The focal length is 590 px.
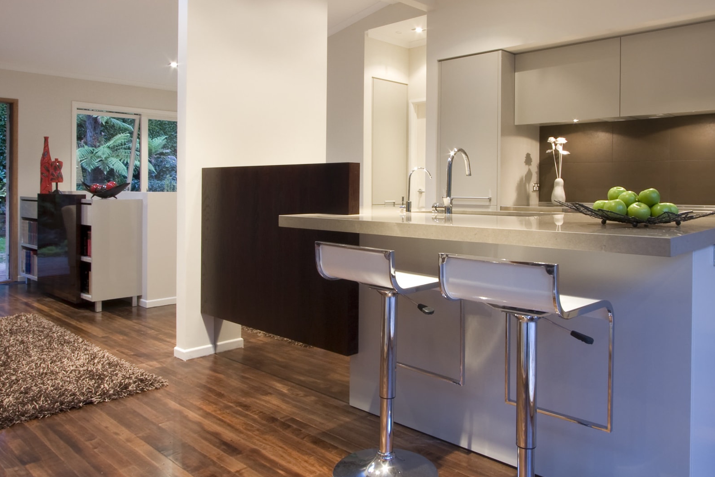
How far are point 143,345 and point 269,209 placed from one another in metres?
1.49

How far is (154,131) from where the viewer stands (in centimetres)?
814

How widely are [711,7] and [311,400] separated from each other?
11.4ft

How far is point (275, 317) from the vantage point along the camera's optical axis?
3206mm

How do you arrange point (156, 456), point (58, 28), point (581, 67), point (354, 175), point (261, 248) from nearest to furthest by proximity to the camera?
point (156, 456)
point (354, 175)
point (261, 248)
point (581, 67)
point (58, 28)

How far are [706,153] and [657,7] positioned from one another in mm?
1083

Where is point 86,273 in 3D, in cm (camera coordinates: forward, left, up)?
(530, 240, -31)

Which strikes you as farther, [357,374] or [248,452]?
[357,374]

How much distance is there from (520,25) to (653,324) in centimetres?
348

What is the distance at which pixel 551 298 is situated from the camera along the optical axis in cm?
146

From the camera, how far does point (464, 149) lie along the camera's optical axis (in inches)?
203

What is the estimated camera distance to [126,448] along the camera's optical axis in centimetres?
236

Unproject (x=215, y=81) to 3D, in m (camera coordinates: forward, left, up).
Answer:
(3.57, 0.85, 0.95)

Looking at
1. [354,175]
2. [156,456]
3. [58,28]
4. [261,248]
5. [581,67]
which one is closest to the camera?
[156,456]

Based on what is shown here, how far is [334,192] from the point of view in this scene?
2.82m

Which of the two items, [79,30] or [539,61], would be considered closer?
[539,61]

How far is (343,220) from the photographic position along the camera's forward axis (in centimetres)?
227

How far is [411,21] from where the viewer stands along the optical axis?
5.65 meters

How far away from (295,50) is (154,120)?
4776 millimetres

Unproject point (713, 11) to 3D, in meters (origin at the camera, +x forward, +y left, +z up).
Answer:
(3.67, -2.29, 1.46)

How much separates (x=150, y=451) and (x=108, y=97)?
635 centimetres

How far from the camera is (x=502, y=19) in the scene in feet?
15.5

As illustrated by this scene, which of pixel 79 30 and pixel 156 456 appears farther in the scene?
pixel 79 30
